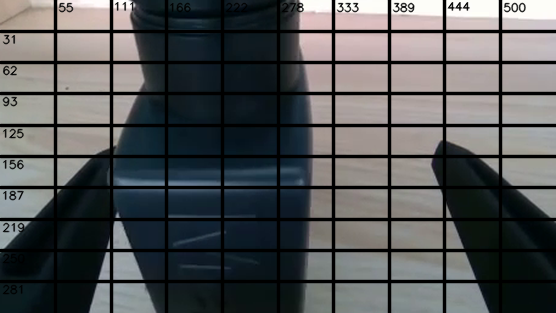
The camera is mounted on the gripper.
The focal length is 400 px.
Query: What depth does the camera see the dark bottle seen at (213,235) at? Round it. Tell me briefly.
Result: Looks like 3 inches.
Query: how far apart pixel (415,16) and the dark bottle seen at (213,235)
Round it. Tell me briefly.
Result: It's about 15 inches.
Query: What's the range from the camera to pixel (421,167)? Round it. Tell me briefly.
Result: About 9 inches.
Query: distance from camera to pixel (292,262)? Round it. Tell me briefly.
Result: It's roughly 3 inches from the lens.
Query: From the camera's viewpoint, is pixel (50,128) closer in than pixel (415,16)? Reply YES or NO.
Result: YES
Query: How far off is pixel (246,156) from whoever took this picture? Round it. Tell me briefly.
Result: Looks like 3 inches.
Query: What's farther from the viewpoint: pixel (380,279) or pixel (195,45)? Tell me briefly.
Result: Looks like pixel (380,279).
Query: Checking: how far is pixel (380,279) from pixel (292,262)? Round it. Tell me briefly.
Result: It comes to 4 inches.
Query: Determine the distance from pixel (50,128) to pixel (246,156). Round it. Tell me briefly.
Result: It comes to 10 inches.
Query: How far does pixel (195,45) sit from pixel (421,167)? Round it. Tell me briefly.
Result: 7 inches
